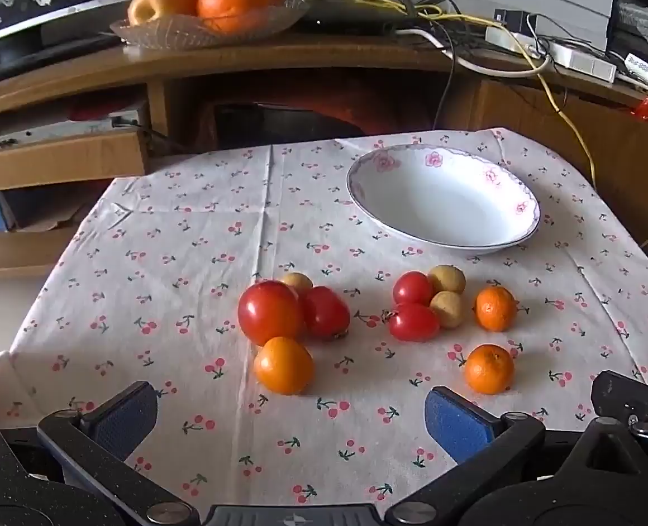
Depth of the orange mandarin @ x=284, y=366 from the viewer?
approx. 22.7 centimetres
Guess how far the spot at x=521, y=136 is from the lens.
approx. 48.5 centimetres
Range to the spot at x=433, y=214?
approx. 38.6 centimetres
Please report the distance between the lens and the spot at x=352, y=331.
approx. 28.1 centimetres
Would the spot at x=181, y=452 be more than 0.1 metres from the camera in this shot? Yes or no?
yes
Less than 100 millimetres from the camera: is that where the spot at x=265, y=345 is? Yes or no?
no
